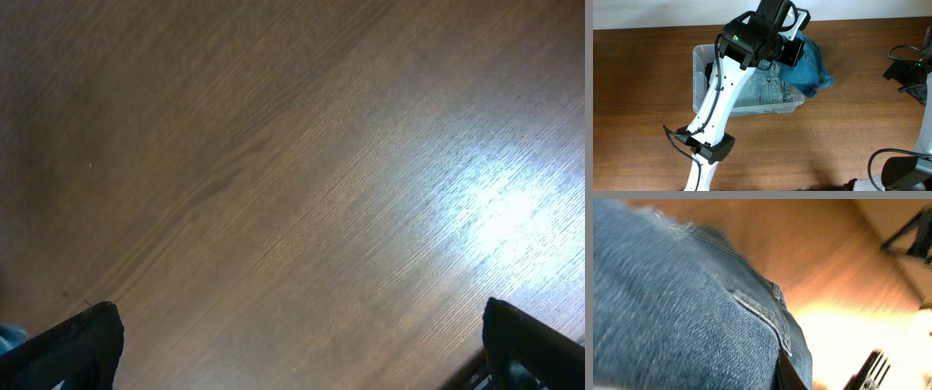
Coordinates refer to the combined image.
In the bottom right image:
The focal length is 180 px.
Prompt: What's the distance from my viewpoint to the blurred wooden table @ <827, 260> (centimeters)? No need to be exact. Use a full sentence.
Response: The estimated depth of the blurred wooden table @ <827, 260> from the camera is 57 cm.

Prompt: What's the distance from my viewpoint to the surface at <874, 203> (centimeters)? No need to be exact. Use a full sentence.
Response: Along the camera's viewing axis, the surface at <874, 203> is 64 cm out.

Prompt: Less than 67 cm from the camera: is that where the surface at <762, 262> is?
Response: yes

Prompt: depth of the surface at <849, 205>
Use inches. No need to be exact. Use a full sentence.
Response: Along the camera's viewing axis, the surface at <849, 205> is 26 in out.

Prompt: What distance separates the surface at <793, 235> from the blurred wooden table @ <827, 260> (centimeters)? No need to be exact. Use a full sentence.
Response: The 3D distance between the surface at <793, 235> and the blurred wooden table @ <827, 260> comes to 14 cm.

